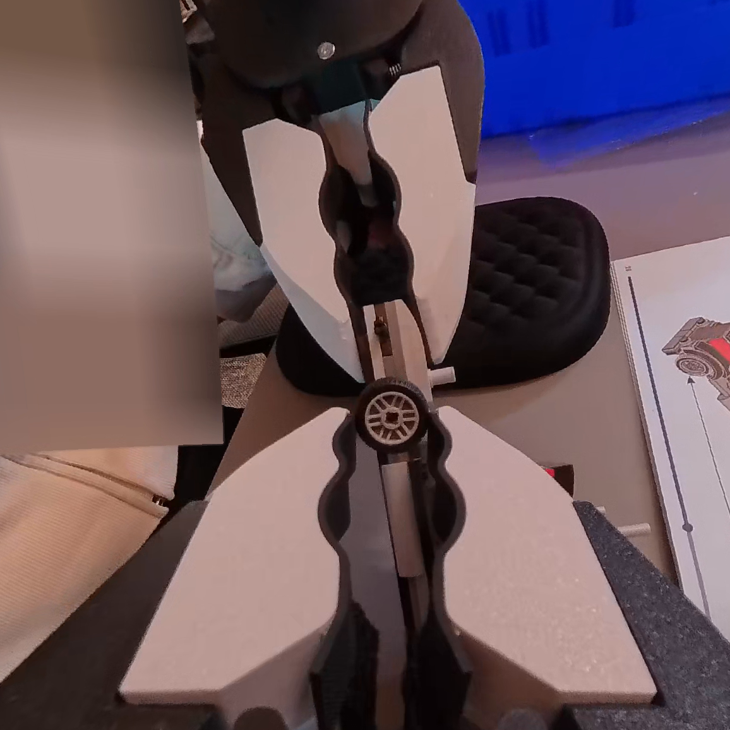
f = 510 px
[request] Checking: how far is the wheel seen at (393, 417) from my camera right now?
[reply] Approx. 14.0 centimeters.
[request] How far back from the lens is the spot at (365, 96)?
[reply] Approx. 19.8 centimeters.
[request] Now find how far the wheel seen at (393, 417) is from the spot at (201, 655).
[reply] Approx. 8.6 centimeters.
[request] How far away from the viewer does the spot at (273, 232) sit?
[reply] Approx. 17.9 centimeters.
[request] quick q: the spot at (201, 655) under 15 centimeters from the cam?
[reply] Yes.
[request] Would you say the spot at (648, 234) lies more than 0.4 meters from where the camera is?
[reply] No.
